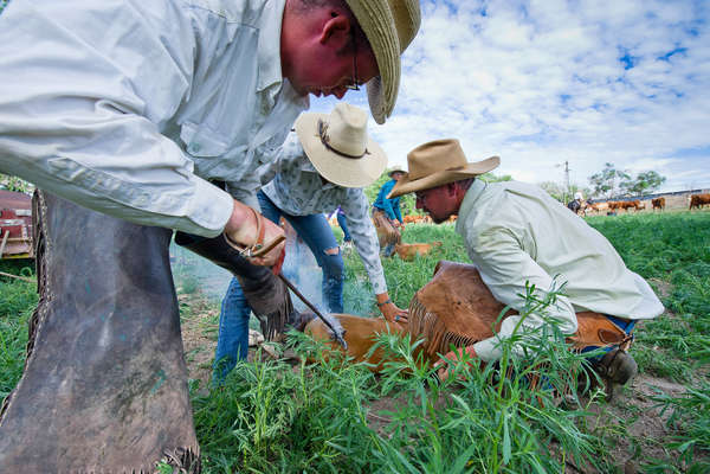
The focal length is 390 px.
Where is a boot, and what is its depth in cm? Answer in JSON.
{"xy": [250, 282], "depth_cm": 110.1}
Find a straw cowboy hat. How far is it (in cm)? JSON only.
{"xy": [439, 167], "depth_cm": 122.9}
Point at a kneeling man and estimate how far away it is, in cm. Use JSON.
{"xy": [527, 249], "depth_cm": 109.2}
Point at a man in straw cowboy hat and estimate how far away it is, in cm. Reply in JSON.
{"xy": [304, 203], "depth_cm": 156.9}
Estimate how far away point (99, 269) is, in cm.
67.9
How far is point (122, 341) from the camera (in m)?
0.650
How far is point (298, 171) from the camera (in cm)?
149.1
